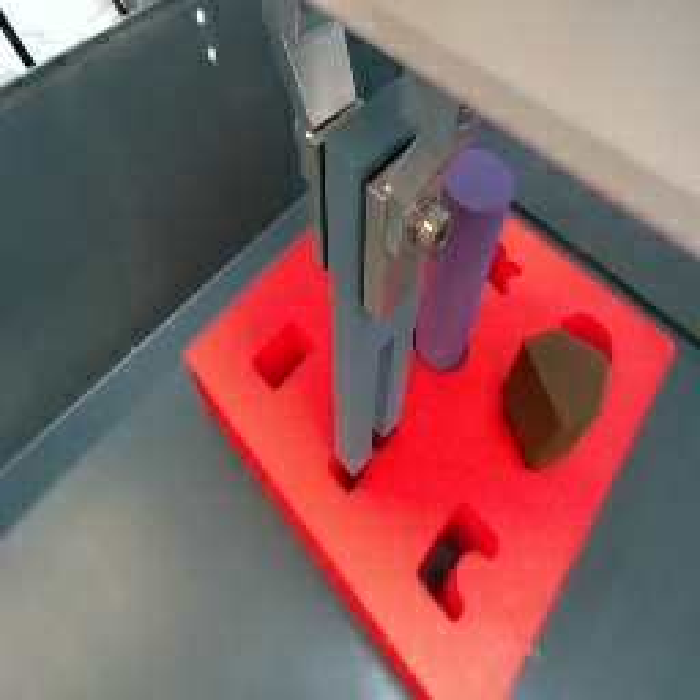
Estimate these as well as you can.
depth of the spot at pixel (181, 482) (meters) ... 0.29
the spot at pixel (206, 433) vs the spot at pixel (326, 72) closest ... spot at pixel (326, 72)
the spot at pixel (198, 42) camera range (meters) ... 0.29
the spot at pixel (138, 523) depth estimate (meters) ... 0.28
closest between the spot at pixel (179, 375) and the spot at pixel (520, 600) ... spot at pixel (520, 600)
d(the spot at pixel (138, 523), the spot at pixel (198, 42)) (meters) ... 0.25
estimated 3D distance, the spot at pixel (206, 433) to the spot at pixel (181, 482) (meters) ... 0.03
